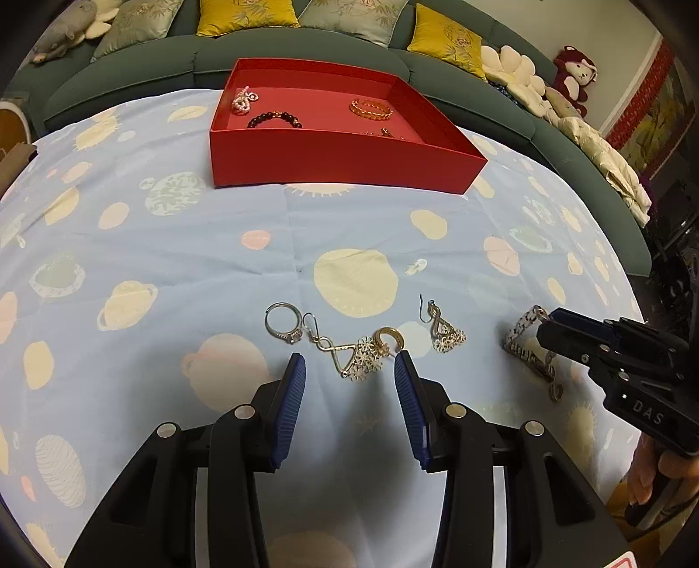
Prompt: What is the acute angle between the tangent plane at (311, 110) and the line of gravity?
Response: 89°.

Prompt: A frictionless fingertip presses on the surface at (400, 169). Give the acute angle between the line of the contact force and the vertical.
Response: 89°.

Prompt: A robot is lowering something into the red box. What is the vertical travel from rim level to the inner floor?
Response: 0.048 m.

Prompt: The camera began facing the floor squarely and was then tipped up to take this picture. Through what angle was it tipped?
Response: 34°.

